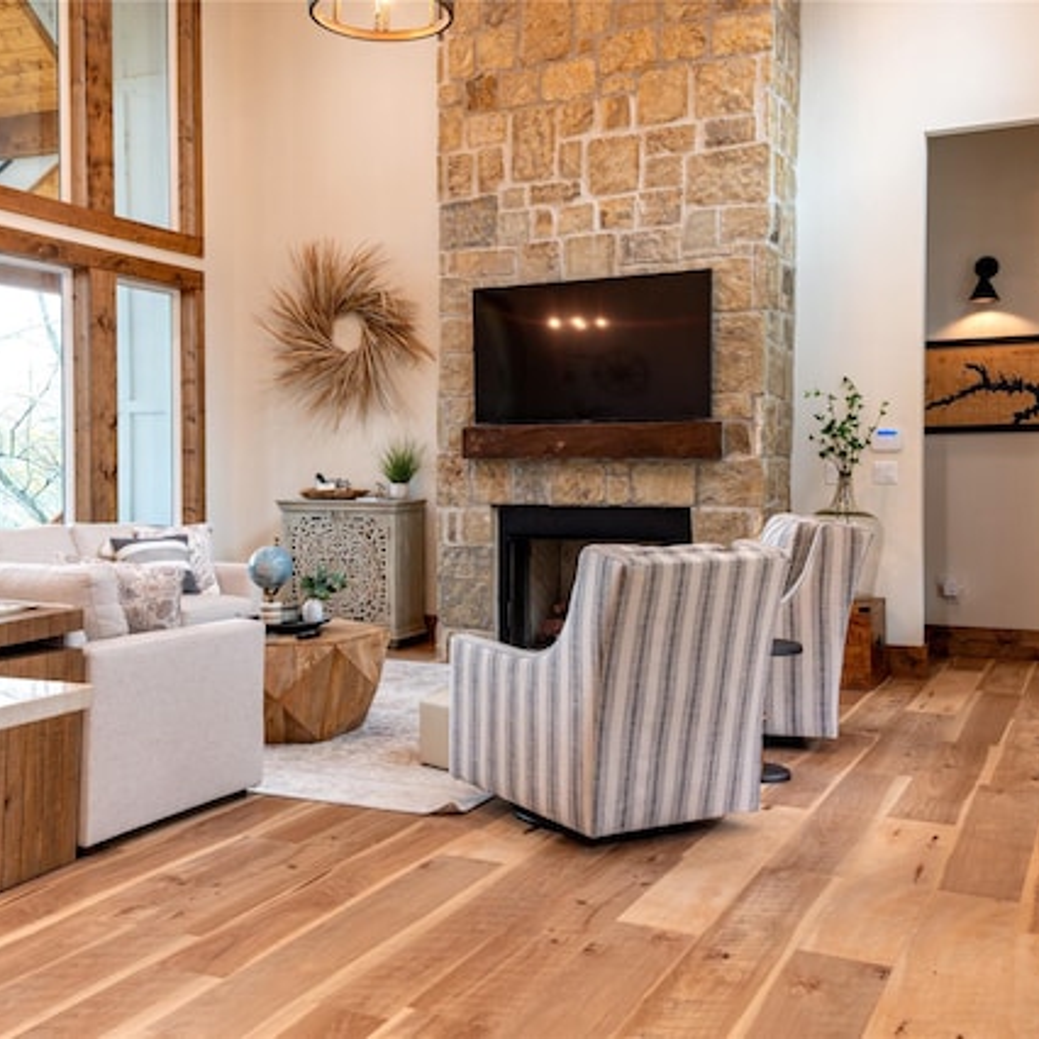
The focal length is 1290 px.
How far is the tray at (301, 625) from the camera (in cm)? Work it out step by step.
Opposite edges: (265, 625), (325, 627)
Physical size ≈ 23.7 cm
Size in the image = √((325 - 265)² + (627 - 625)²) = 60 px
Depth = focal length · physical size / size in the image = 1290 · 23.7 / 60 = 509.6 cm
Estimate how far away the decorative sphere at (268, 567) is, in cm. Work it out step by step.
Opposite edges: (270, 545), (270, 595)
Physical size ≈ 20.8 cm
Size in the image = 595 - 545 = 50 px
Depth = focal length · physical size / size in the image = 1290 · 20.8 / 50 = 536.6 cm
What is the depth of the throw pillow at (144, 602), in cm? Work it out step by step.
Opposite edges: (148, 565), (148, 632)
Physical size ≈ 20.5 cm
Size in the image = 632 - 565 = 67 px
Depth = focal length · physical size / size in the image = 1290 · 20.5 / 67 = 394.7 cm
